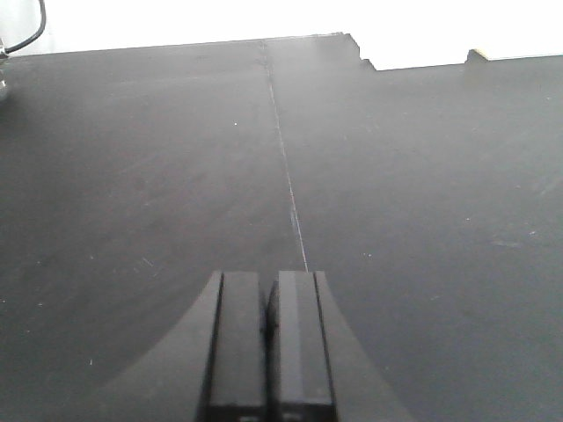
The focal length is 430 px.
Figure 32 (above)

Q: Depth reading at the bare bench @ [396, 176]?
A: 16 inches
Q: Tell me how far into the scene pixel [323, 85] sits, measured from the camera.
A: 23 inches
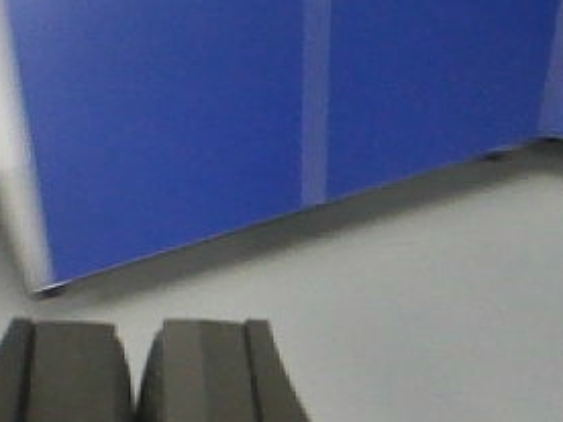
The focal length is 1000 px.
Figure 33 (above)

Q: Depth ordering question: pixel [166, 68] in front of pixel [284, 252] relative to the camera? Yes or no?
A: yes
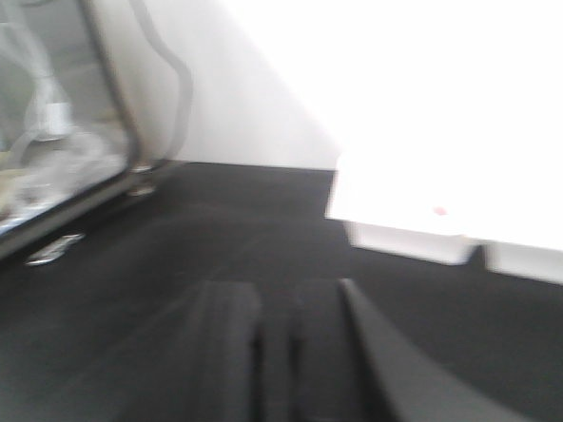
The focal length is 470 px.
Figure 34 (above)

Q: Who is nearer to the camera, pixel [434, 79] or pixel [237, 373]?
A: pixel [237, 373]
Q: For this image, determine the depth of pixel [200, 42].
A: 35 inches
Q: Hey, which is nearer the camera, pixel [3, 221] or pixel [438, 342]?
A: pixel [438, 342]
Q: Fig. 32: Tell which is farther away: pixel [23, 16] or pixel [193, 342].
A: pixel [23, 16]
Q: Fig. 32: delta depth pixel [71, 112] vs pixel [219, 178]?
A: 6 inches
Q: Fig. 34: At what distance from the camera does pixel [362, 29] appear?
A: 26 inches
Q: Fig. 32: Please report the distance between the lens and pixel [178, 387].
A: 3 inches
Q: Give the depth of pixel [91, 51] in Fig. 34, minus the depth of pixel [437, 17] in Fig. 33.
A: -17 inches
